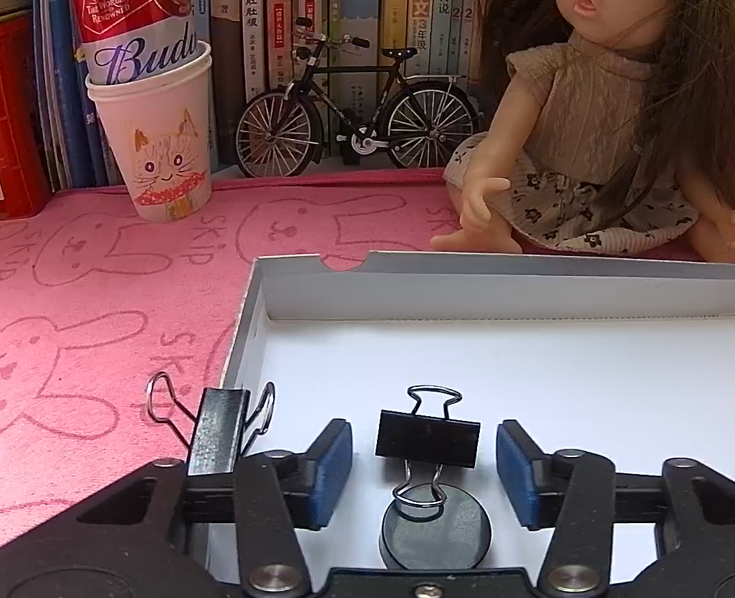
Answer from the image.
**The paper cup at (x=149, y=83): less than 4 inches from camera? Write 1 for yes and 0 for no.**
0

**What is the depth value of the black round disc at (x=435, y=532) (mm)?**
138 millimetres

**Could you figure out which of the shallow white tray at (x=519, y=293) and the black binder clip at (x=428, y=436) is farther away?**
the shallow white tray

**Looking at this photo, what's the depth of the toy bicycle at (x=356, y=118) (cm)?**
33.8 centimetres

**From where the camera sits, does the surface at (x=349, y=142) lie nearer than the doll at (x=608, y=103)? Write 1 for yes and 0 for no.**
0

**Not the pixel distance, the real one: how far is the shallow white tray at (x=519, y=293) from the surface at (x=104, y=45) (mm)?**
248 millimetres

